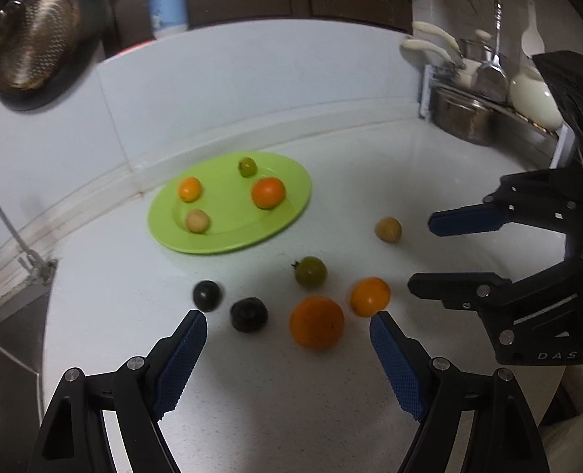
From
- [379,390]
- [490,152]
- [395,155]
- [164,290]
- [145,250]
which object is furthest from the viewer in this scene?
[490,152]

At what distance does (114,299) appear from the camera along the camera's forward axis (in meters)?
0.22

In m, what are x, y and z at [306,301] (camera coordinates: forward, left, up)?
(0.171, -0.010, -0.046)

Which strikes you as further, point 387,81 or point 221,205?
point 387,81

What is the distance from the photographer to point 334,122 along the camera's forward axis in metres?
0.48

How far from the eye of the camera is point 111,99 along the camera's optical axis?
26.0 centimetres

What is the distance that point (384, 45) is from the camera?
0.41 meters

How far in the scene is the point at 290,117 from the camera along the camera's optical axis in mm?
433

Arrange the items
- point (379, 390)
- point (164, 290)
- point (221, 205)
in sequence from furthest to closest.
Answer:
point (221, 205) > point (164, 290) > point (379, 390)

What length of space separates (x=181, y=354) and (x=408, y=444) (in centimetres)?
16.1

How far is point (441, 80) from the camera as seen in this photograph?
18.00 inches

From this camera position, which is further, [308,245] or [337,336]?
[308,245]

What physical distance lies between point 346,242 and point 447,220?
125 millimetres

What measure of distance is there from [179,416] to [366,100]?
0.63 meters

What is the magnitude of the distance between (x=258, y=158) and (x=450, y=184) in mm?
308

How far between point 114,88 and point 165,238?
261 mm

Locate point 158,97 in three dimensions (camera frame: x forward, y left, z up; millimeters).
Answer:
(303, 206, 221)

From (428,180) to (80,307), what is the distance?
51.7 cm

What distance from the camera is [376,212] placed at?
0.29 meters

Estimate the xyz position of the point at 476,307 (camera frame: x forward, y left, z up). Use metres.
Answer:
(0.088, -0.086, -0.032)

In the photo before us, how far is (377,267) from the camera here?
228 millimetres

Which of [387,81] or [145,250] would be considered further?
[387,81]

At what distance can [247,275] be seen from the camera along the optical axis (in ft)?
0.76
